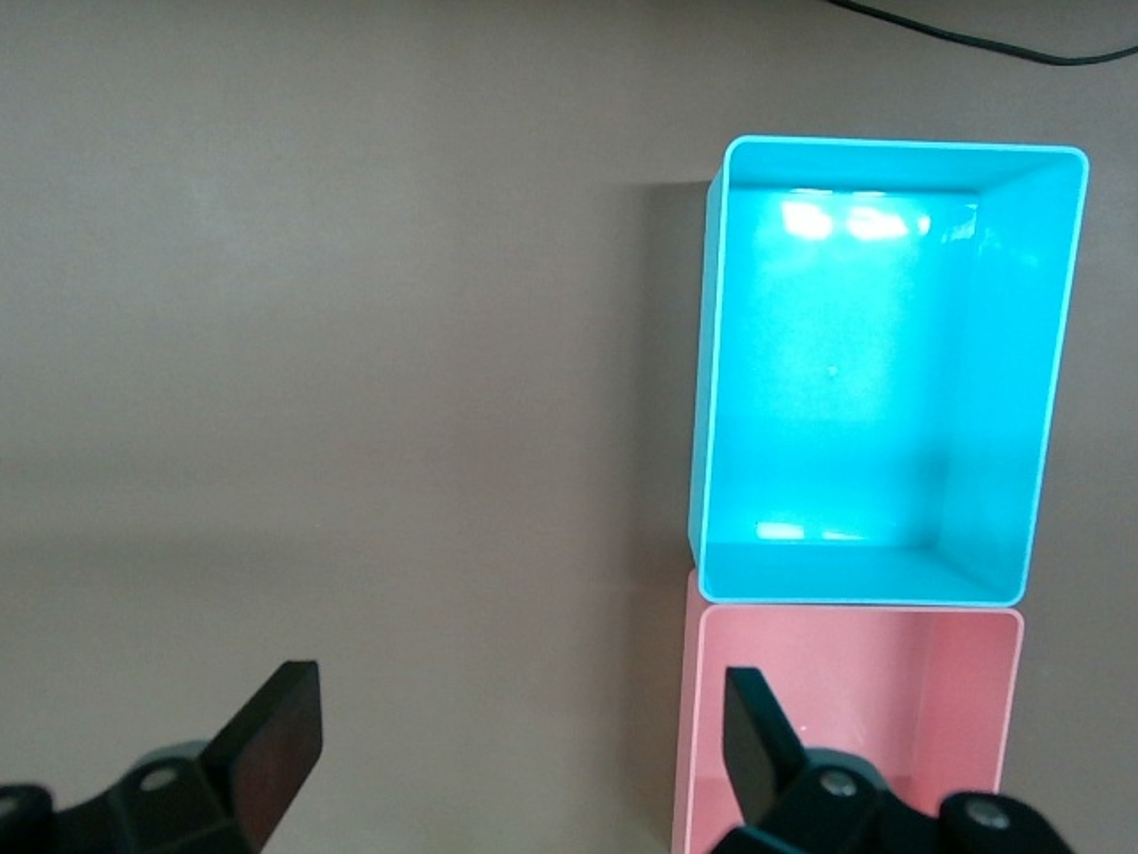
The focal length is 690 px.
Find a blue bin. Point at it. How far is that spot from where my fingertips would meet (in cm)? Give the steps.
Where the fingertips would meet: pixel (528, 680), depth ≈ 16.4 cm
Blue bin: pixel (882, 315), depth ≈ 56.2 cm
Forward = object depth - fingertip depth = 56.2 - 16.4 = 39.8 cm
Right of the fingertips ≈ 26.5 cm
Down from the fingertips ≈ -15.3 cm
Total distance = √(forward² + right² + down²) = √(39.8² + 26.5² + (-15.3)²) = 50.2 cm
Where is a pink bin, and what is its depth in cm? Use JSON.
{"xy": [902, 689], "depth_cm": 61.4}
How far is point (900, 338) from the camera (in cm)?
56.5
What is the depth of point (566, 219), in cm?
54.6
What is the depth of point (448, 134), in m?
0.534
